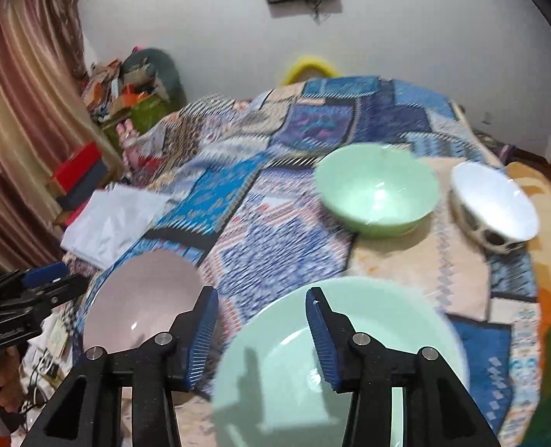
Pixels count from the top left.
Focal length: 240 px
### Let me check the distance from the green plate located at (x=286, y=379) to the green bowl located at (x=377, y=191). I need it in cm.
About 24.8 centimeters, straight-line.

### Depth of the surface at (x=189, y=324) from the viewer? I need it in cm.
Roughly 8.2 centimeters.

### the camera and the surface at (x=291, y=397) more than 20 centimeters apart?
Nope.

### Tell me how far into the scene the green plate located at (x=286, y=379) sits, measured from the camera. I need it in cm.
About 15.8 centimeters.

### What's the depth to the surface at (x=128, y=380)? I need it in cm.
The camera is 5.6 centimeters from the surface at (x=128, y=380).

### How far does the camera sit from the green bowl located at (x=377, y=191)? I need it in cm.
About 29.4 centimeters.

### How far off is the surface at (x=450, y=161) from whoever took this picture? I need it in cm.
It's roughly 29.4 centimeters from the lens.

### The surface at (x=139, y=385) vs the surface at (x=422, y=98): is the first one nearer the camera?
Yep.

